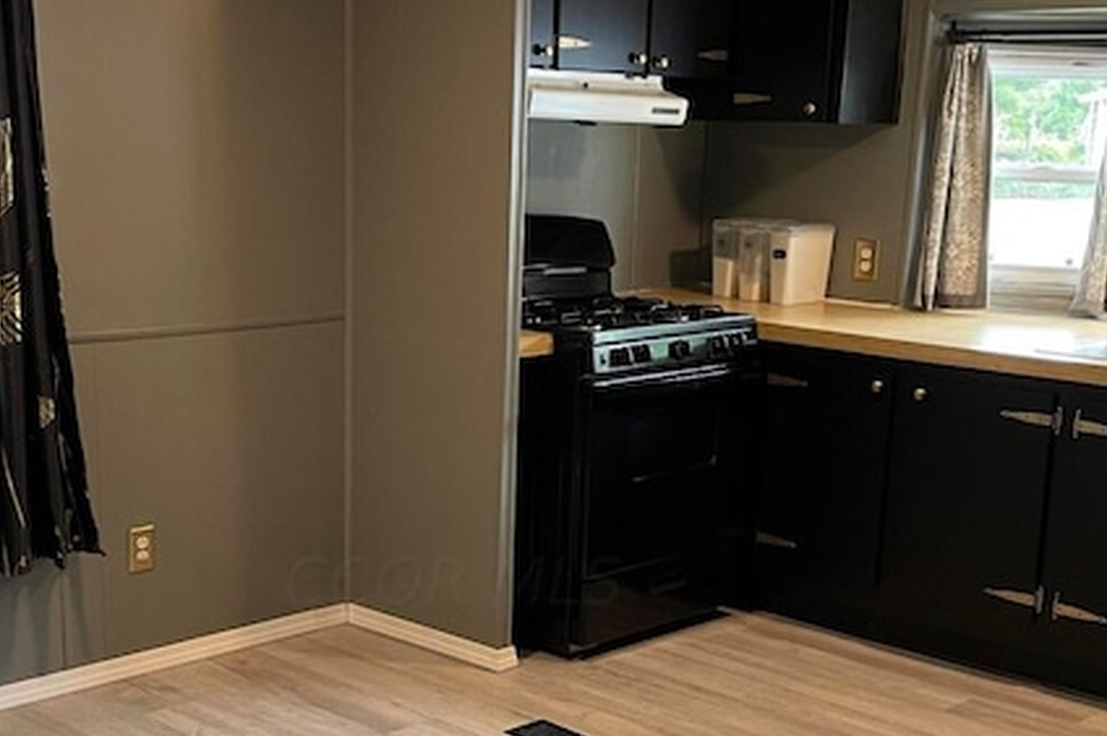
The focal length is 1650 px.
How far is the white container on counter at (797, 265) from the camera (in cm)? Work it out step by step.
Edge pixels: (801, 224), (801, 307)
True span ≈ 29.0 cm
Span in pixels = 307 - 224 = 83 px
Distance from the camera = focal length · true span / span in pixels = 1650 · 29.0 / 83 = 576.5 cm
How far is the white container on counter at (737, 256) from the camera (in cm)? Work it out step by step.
Edge pixels: (743, 219), (743, 304)
True span ≈ 30.2 cm
Span in pixels = 304 - 219 = 85 px
Distance from the camera = focal length · true span / span in pixels = 1650 · 30.2 / 85 = 586.2 cm
